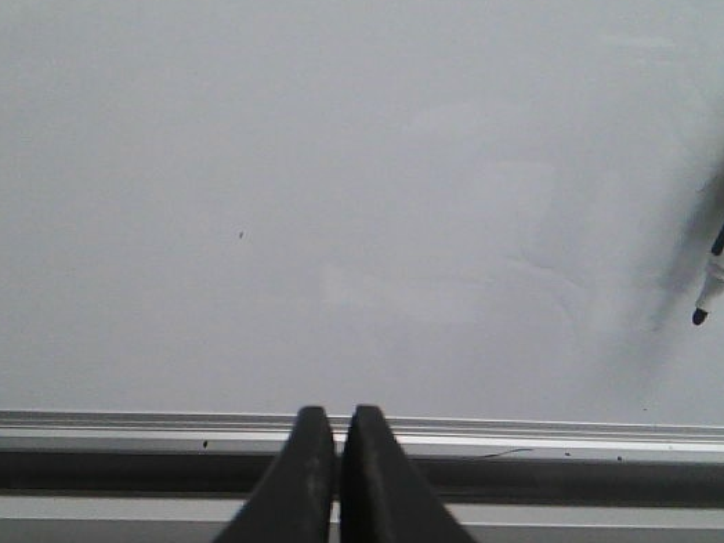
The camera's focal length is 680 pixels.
The spot at <84, 441> is at a depth of 30 cm.
In the real scene, the spot at <546, 416> and the spot at <84, 441> are separated by 21 cm, point to point.
The real-world distance between the spot at <644, 419> and the spot at <632, 514> is approximately 6 cm.
The spot at <259, 111> appears at a camera distance of 25 cm.
From where the picture was taken, the spot at <644, 419> is about 32 cm away.
When the spot at <632, 514> and the spot at <705, 301> are compared by camera distance, the farther is the spot at <632, 514>.
Measured from the camera, the spot at <546, 416> is 31 cm away.
The distance from the camera to the spot at <238, 282> is 28 cm.
